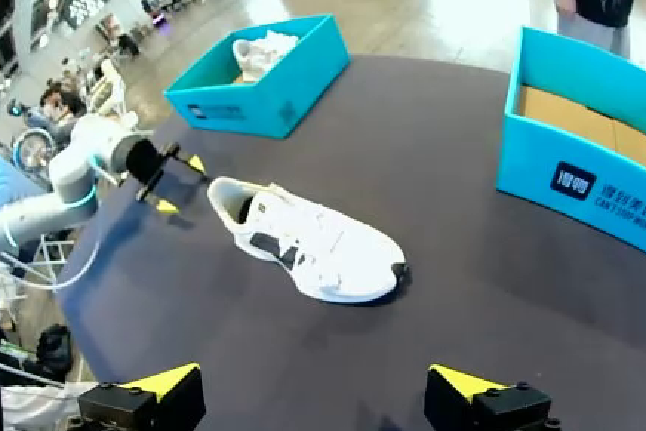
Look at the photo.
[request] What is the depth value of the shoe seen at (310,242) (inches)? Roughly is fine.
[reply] 15 in from the camera.
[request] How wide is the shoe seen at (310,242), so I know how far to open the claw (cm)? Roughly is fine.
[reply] My estimate is 10 cm.
